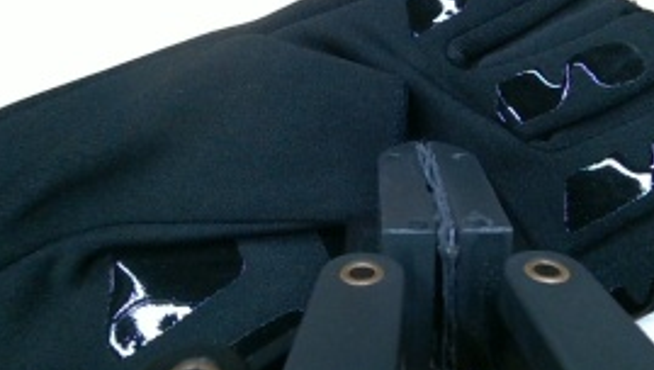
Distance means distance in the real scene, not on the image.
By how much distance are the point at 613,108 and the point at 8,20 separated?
156mm

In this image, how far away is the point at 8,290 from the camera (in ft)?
0.336

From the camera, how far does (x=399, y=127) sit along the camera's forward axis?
0.109 m

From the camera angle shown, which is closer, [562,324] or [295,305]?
[562,324]

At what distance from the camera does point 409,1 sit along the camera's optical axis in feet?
0.399

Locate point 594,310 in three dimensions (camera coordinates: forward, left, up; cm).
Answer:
(6.1, -3.2, -1.5)

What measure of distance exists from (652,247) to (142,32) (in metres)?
0.130

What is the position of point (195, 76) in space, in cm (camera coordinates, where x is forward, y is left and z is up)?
(11.6, 2.8, 2.4)

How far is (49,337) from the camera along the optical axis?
9.9 centimetres

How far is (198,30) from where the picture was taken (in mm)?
138

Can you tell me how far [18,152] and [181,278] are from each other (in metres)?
0.045

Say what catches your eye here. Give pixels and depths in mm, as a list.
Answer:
- glove (229, 137): 110 mm

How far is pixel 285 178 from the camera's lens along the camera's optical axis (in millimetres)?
105

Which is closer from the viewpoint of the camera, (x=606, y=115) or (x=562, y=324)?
(x=562, y=324)

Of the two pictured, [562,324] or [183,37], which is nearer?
[562,324]

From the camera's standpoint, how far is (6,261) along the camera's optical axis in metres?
0.105

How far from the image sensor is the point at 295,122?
0.110 m

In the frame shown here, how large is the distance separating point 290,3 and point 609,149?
0.259 ft
